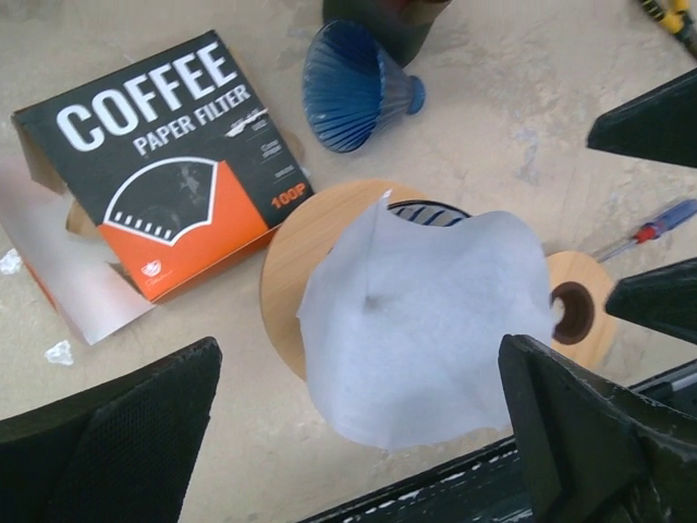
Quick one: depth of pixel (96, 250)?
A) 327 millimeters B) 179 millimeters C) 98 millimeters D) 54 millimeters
A
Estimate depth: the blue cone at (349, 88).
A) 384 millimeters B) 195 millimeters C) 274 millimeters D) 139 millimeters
A
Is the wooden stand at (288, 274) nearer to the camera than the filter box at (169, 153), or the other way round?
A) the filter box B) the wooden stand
B
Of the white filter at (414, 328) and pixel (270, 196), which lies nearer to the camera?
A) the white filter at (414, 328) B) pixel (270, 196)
A
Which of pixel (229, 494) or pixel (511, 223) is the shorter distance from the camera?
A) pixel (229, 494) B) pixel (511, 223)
B
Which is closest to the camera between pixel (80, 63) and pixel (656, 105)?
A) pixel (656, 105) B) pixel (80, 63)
A
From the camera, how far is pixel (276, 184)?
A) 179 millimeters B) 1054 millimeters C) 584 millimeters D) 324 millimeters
D
